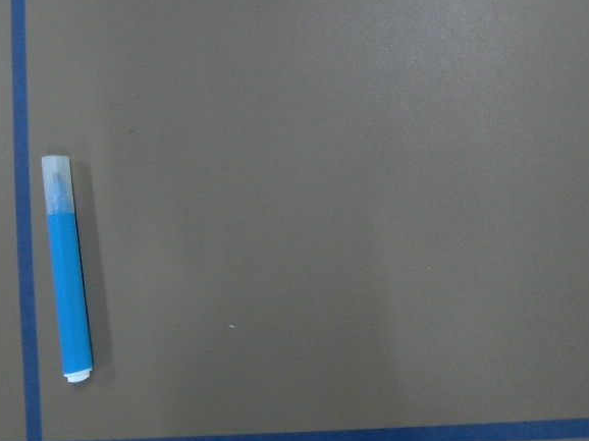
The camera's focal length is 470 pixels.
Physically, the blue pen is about 13 cm in length.
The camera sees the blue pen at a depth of 28 cm.
